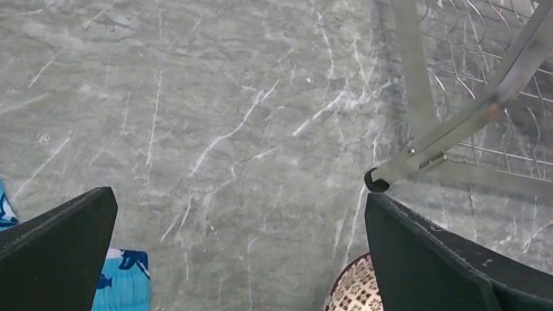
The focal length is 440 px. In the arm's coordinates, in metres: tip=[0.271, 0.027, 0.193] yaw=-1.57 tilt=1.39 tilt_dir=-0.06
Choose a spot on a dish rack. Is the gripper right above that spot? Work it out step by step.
Dish rack: at (484, 114)
Spot straight below the gripper: (159, 293)
Offset right in the image ≈ 0.181 m
Offset up in the image ≈ 0.106 m
Image right, in the arm's axes = (cos(yaw), sin(yaw)) = (cos(-1.57), sin(-1.57)) = (0.001, -1.000)
Image up, in the arm's axes = (-sin(yaw), cos(yaw)) = (1.000, 0.001)
Move = offset right × image right + offset up × image up = 0.181 × (0.001, -1.000) + 0.106 × (1.000, 0.001) = (0.106, -0.181) m
New position = tip + move = (0.271, 0.027) + (0.106, -0.181) = (0.377, -0.154) m
Distance to move = √(0.106² + (-0.181)²) = 0.210 m
Lined up (within 0.02 m)? 0.210 ≥ 0.02, so no
